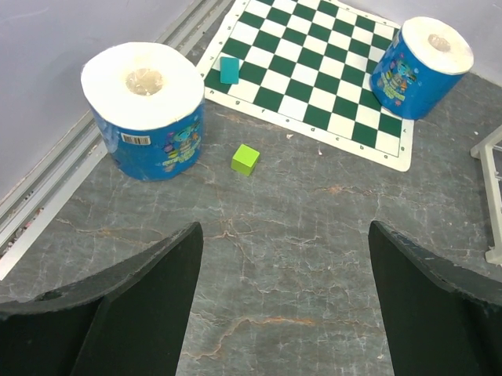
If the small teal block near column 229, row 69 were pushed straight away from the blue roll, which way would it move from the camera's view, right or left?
Right.
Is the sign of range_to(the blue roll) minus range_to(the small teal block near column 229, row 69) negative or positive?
Negative.
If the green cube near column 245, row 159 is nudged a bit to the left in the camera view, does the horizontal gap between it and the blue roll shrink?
Yes.
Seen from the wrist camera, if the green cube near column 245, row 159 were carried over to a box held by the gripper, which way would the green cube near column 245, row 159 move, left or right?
Right.
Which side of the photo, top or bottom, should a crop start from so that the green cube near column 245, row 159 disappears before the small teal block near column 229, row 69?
Bottom.
